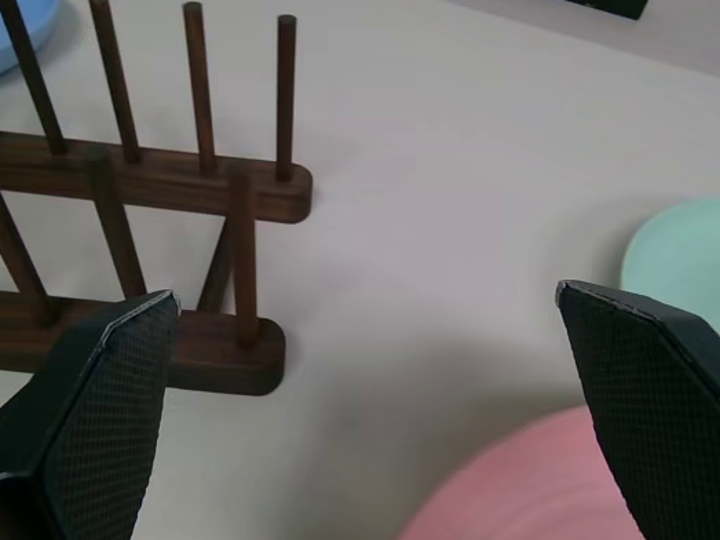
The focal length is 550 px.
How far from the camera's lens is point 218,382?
7.73 inches

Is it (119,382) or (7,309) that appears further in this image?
(7,309)

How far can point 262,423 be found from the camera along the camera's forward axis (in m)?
0.20

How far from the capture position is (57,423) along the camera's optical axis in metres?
0.06

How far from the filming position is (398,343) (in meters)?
0.23

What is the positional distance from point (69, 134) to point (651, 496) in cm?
30.7

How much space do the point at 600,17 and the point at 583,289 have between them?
19.90 inches

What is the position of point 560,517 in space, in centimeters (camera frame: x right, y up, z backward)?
(6.0, -7.4, -16.5)

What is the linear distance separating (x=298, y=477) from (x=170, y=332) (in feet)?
0.36

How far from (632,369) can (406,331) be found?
15.0cm

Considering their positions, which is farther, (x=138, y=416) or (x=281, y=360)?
(x=281, y=360)

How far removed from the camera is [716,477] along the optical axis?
0.213ft

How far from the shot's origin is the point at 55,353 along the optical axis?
0.07 m

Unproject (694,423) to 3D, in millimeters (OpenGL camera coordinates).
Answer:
(41, -19, -68)

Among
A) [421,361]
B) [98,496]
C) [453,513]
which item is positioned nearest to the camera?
[98,496]

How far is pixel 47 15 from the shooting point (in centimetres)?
32.8

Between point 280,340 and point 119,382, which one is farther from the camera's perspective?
point 280,340

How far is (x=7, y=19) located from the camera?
0.21 meters

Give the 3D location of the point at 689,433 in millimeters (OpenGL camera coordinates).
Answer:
(40, -20, -69)

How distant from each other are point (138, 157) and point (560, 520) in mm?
228

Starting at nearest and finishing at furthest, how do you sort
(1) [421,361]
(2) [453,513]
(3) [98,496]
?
(3) [98,496] → (2) [453,513] → (1) [421,361]

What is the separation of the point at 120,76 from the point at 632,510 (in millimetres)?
233

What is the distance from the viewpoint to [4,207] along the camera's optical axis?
0.16 metres
